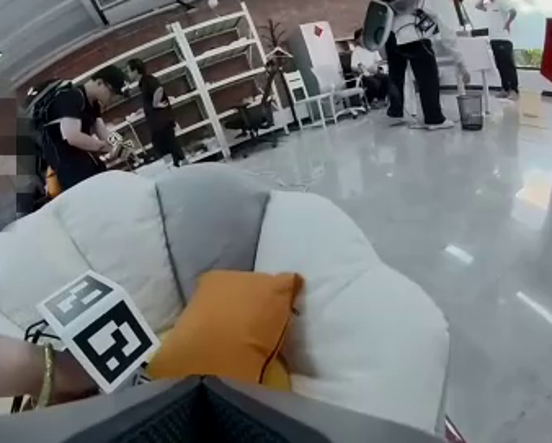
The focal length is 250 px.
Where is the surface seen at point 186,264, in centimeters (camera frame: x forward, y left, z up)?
(44.9, 17.0, -8.1)

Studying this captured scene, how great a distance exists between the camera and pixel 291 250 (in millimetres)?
410

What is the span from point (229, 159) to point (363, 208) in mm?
2391

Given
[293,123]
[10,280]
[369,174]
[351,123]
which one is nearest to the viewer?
[10,280]

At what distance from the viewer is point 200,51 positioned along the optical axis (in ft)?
10.851

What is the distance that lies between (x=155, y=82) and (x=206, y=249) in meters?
2.743

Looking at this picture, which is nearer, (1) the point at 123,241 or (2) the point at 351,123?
(1) the point at 123,241

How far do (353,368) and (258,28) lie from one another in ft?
14.817

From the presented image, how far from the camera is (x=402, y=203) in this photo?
115.3cm

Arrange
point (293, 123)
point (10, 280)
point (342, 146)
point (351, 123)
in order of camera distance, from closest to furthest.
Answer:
point (10, 280) < point (342, 146) < point (351, 123) < point (293, 123)

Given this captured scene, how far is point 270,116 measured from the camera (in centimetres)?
300.7

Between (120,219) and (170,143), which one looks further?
(170,143)

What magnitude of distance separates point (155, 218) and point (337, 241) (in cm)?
34.7

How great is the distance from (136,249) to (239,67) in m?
4.051

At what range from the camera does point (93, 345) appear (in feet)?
0.431

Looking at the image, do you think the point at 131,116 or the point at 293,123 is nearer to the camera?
the point at 131,116

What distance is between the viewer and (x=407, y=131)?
2.267 m

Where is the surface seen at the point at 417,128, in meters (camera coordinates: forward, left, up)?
(2.309, -1.370, 0.894)

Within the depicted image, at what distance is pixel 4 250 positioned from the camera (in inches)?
11.66

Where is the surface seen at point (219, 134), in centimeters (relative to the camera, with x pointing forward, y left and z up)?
(327.4, 72.8, 119.9)

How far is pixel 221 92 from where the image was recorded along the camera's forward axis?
3.587 metres

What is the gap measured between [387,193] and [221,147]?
259.6 cm

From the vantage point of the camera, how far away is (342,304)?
1.072 feet
